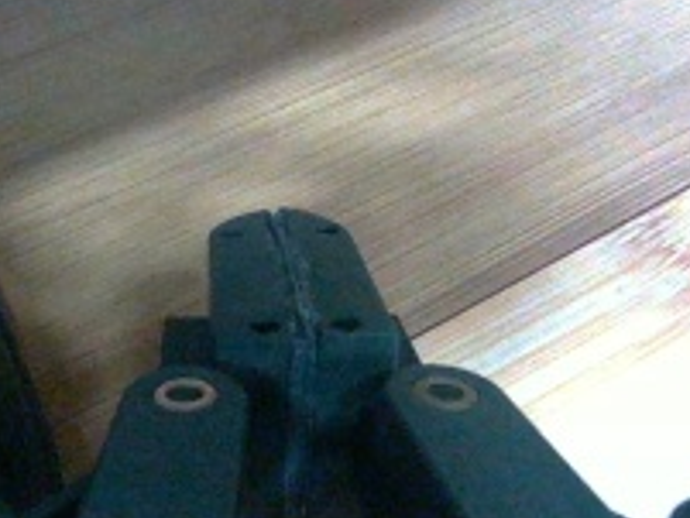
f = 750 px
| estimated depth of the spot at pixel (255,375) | 8 centimetres. |
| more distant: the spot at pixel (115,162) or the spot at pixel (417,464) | The spot at pixel (115,162). |
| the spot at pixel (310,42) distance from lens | 15 centimetres. |
